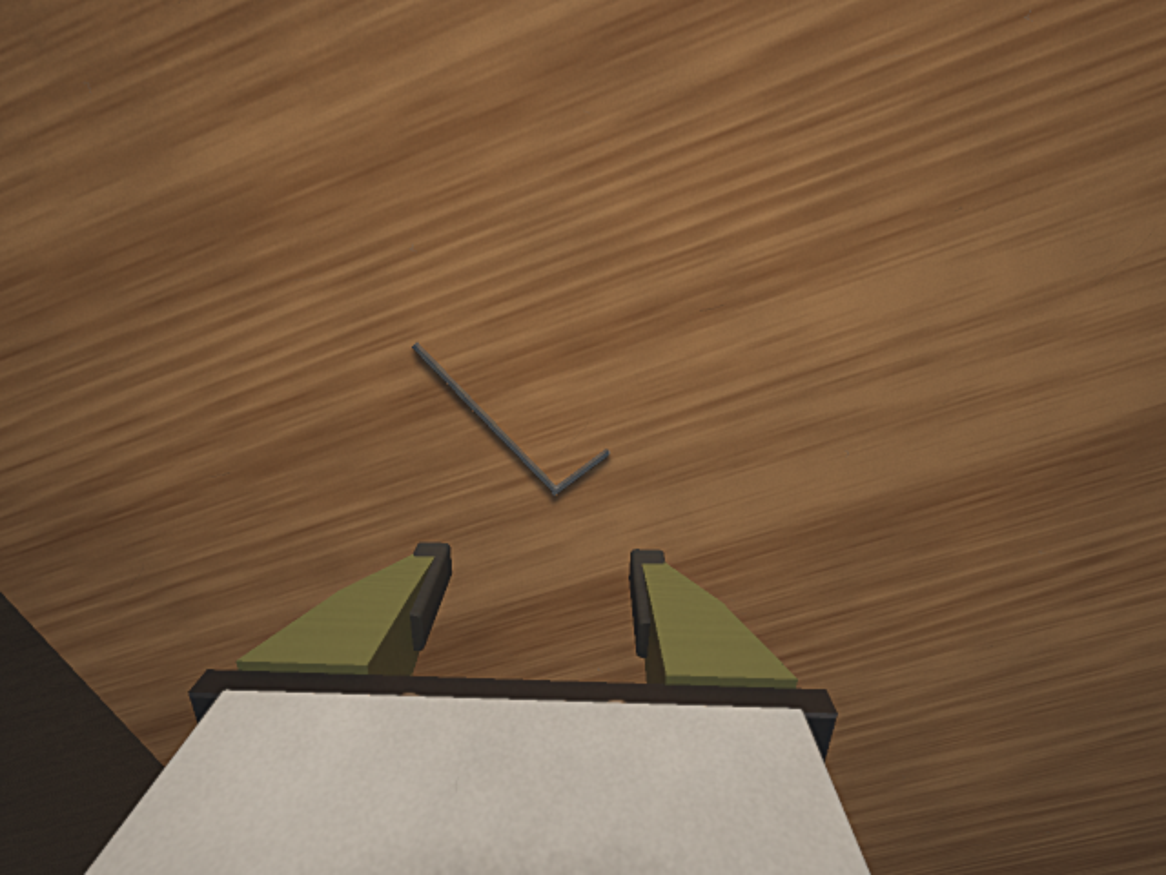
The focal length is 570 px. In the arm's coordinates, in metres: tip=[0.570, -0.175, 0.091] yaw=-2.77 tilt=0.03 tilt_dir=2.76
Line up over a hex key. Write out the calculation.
Hex key: at (501, 434)
Going straight down, the gripper lands at: (552, 437)
Error right in the image ≈ -0.020 m
Error up in the image ≈ 0.001 m
Image right, in the arm's axes = (cos(yaw), sin(yaw)) = (cos(-2.77), sin(-2.77)) = (-0.932, -0.363)
Image up, in the arm's axes = (-sin(yaw), cos(yaw)) = (0.363, -0.932)
Move = error right · image right + error up · image up = -0.020 · (-0.932, -0.363) + 0.001 · (0.363, -0.932) = (0.019, 0.006) m
Target = tip + move = (0.570, -0.175) + (0.019, 0.006) = (0.589, -0.169) m
Length of the move = √(0.019² + 0.006²) = 0.01992 m
Lined up before the move (within 0.02 m)? 0.01992 < 0.02, so yes
